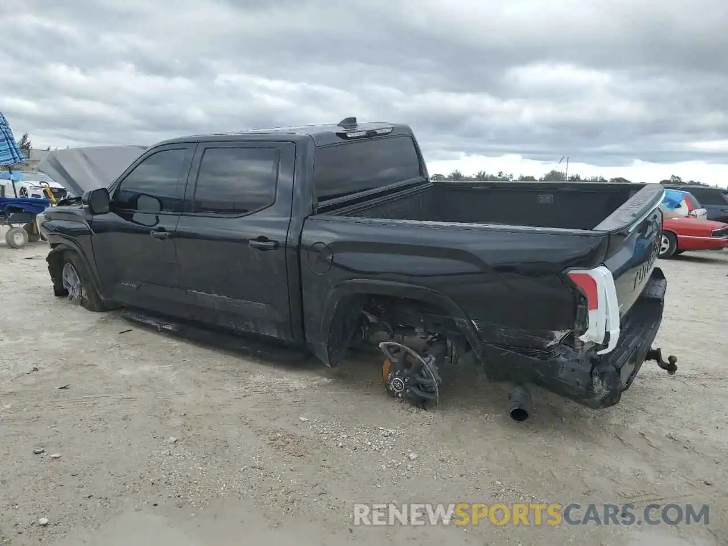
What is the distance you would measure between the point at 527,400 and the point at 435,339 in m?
0.68

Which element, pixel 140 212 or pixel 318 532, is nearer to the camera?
pixel 318 532

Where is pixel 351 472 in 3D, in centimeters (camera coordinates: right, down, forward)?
(-7, 107, 302)

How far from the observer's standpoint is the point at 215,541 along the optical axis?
8.21ft

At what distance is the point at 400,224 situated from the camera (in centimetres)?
343

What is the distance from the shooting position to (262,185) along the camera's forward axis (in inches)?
159

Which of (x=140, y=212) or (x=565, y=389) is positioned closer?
(x=565, y=389)

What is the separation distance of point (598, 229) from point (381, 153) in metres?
2.34

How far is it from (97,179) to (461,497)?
1021cm

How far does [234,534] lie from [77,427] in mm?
1534

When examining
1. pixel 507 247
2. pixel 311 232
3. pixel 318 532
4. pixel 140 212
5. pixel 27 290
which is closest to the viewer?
pixel 318 532

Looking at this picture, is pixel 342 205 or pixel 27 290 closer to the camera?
pixel 342 205

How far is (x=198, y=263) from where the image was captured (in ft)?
14.4

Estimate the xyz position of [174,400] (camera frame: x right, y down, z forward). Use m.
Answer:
(-1.31, 0.88, 3.88)

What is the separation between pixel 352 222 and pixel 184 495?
183 centimetres

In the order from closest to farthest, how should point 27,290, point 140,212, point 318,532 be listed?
point 318,532 → point 140,212 → point 27,290

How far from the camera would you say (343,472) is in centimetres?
303

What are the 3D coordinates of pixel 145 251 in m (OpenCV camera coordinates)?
(-1.86, -0.18, 4.80)

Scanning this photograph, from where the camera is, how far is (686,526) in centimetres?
261

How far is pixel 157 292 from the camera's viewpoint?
483 centimetres

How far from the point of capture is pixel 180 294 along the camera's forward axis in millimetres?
4641

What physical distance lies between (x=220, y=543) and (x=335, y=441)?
0.99m

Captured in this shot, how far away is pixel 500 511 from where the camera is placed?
2725 mm
